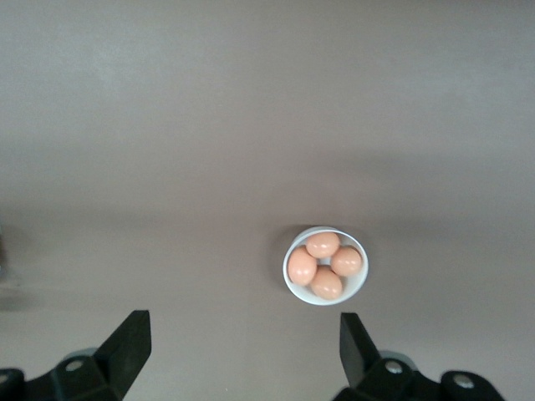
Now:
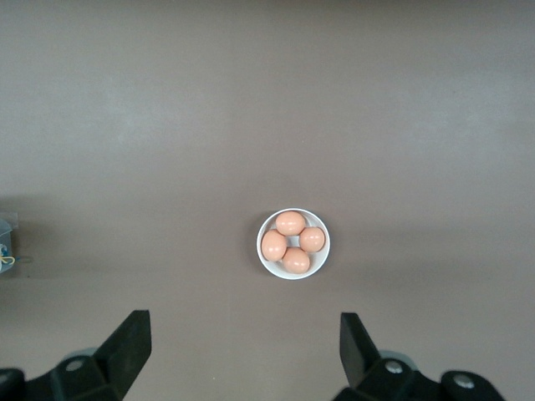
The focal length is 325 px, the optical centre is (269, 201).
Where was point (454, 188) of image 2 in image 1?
[515, 209]
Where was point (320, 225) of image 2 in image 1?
[358, 247]
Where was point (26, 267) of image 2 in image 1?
[14, 276]
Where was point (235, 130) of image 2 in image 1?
[263, 130]
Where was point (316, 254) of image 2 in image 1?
[350, 279]
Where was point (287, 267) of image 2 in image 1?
[316, 292]
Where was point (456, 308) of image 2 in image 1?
[491, 332]
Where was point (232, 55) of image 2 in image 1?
[265, 31]
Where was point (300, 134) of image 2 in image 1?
[343, 139]
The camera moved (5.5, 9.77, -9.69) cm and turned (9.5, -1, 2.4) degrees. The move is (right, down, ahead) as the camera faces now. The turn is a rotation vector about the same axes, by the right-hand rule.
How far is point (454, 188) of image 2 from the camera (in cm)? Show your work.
Same point in image 1: (515, 209)
Lens distortion: small
Corrected for the turn = (515, 209) rotated by (-9.5, 1, -2.4) degrees = (529, 253)
Shift in x = 529 − 454 = 75 px
Pixels from centre = 529 − 269 = 260 px
Depth = (focal length × move right − pixels from centre × move ahead) ÷ shift = (325 × 5.5 − 260 × (-9.69)) ÷ 75 = (1787.5 − (-2519.4)) ÷ 75 = 4306.9 ÷ 75 = 57.4 cm
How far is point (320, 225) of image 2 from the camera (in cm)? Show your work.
Same point in image 1: (358, 247)
Lens distortion: small
Corrected for the turn = (358, 247) rotated by (-9.5, 1, -2.4) degrees = (371, 300)
Shift in y = 300 − 225 = 75 px
Pixels from centre = 300 − 201 = 99 px
Depth = (focal length × move down − pixels from centre × move ahead) ÷ shift = (325 × 9.77 − 99 × (-9.69)) ÷ 75 = (3175.25 − (-959.31)) ÷ 75 = 4134.56 ÷ 75 = 55.1 cm
